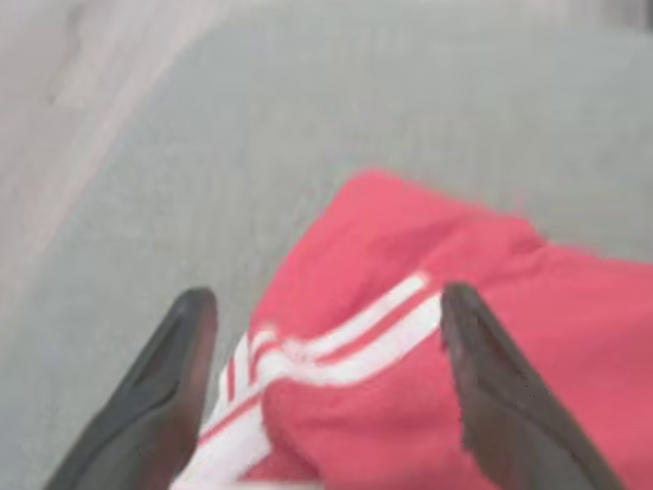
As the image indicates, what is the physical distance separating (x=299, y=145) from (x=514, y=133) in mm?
85

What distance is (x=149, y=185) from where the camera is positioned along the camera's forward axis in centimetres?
23.3

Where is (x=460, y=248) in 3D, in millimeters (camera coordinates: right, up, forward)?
(37, -1, 161)

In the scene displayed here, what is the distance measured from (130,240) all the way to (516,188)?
14.5cm

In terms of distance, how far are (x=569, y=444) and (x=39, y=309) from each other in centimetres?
19.4

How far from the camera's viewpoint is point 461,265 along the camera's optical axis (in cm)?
15.8

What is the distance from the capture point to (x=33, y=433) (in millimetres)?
185

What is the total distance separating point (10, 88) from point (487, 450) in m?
0.861

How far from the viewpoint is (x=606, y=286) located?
144 mm

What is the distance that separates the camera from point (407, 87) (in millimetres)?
246

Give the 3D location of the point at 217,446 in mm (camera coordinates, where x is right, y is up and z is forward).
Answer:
(-25, -47, 134)

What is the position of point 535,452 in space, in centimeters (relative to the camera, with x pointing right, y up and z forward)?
(2.5, -2.5, 7.0)

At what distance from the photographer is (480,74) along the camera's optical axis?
0.248 m

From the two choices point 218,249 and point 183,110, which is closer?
point 218,249

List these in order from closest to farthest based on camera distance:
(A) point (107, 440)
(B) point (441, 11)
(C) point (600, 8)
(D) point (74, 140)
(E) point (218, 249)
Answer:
1. (A) point (107, 440)
2. (E) point (218, 249)
3. (B) point (441, 11)
4. (D) point (74, 140)
5. (C) point (600, 8)

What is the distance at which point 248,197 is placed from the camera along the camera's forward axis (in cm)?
22.3

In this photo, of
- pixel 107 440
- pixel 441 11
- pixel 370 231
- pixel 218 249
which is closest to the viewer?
pixel 107 440

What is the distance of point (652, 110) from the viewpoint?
9.07 inches

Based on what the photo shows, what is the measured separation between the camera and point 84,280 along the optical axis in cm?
21.3

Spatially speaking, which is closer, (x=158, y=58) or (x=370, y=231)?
(x=370, y=231)

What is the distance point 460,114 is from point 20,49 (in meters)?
0.791

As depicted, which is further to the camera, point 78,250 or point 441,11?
point 441,11

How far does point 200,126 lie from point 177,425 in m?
0.186
